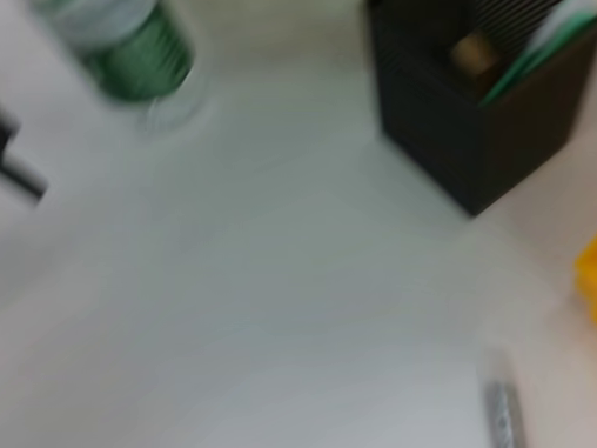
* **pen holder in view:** yes
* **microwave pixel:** not found
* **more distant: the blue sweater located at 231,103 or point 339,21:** not in this picture
